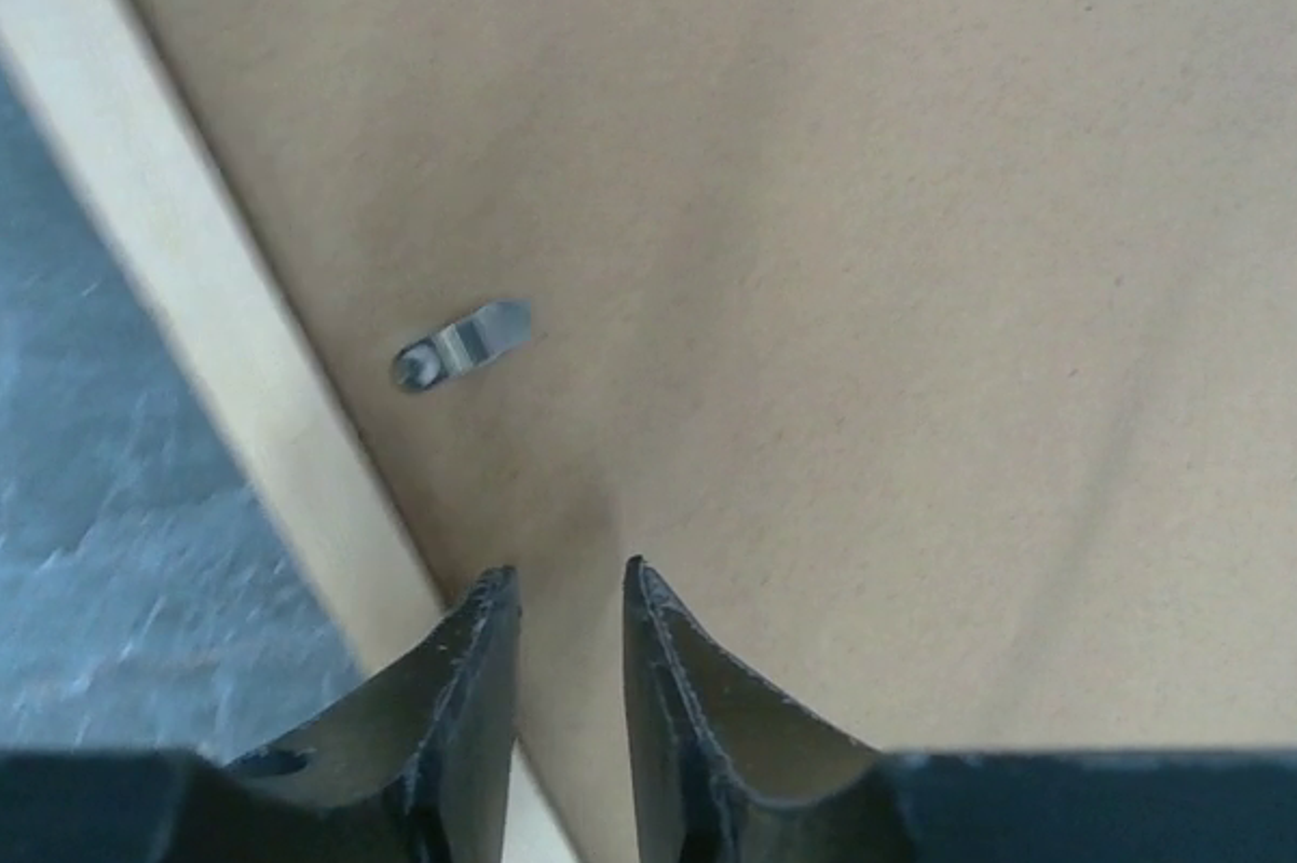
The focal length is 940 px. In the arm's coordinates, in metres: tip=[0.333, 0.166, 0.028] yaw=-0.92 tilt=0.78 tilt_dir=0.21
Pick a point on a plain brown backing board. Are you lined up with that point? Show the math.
Plain brown backing board: at (991, 247)
Where the gripper would land if lowered vertically: (537, 563)
Offset right in the picture ≈ 0.093 m
Offset up in the picture ≈ 0.055 m
Picture right, in the arm's axes = (cos(yaw), sin(yaw)) = (cos(-0.92), sin(-0.92)) = (0.606, -0.796)
Picture up, in the arm's axes = (-sin(yaw), cos(yaw)) = (0.796, 0.606)
Move = offset right × picture right + offset up × picture up = 0.093 × (0.606, -0.796) + 0.055 × (0.796, 0.606) = (0.100, -0.041) m
New position = tip + move = (0.333, 0.166) + (0.100, -0.041) = (0.433, 0.125) m
Length of the move = √(0.100² + (-0.041)²) = 0.108 m
Lined up (within 0.02 m)? 0.108 ≥ 0.02, so no
